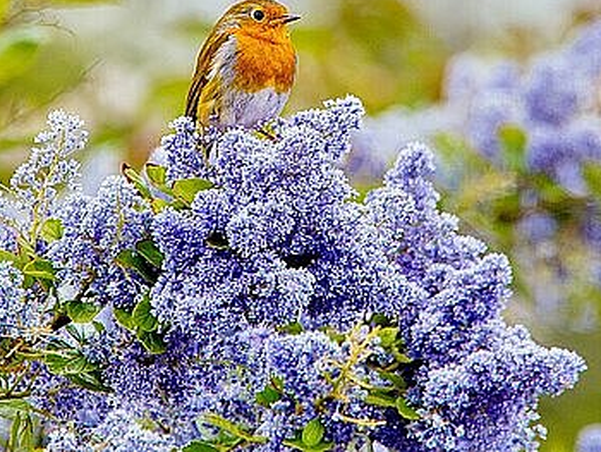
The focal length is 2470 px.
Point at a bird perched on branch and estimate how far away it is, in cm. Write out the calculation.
Pixel: (244, 67)
Opposite edges: (213, 128), (277, 2)
Span in the image = √((277 - 213)² + (128 - 2)²) = 141 px
True span ≈ 9.0 cm
Depth = focal length × true span / span in the image = 2470 × 9.0 / 141 = 157.7 cm
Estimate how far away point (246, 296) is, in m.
1.46
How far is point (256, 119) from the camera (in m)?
1.56
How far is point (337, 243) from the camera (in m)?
1.47
